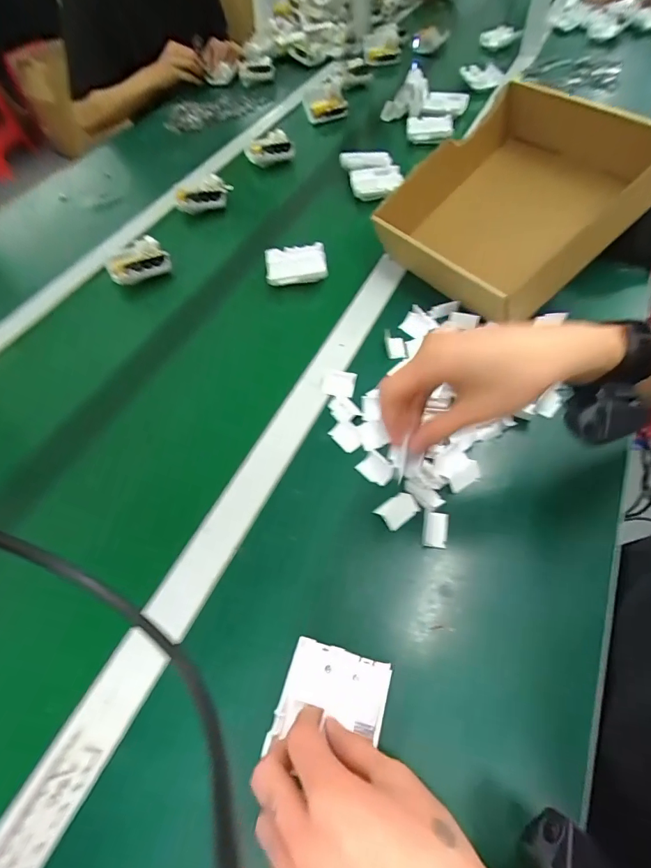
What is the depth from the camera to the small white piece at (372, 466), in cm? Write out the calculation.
Opposite edges: (366, 455), (391, 479)
Real size parallel to the image plane ≈ 3.5 cm
Size in the image = √((391 - 366)² + (479 - 455)²) = 35 px
Focal length ≈ 430 px
Depth = focal length × real size / size in the image = 430 × 3.5 / 35 = 43.0 cm
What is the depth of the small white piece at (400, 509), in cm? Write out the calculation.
Opposite edges: (384, 522), (414, 498)
Real size parallel to the image plane ≈ 3.6 cm
Size in the image = √((414 - 384)² + (522 - 498)²) = 38 px
Depth = focal length × real size / size in the image = 430 × 3.6 / 38 = 40.7 cm
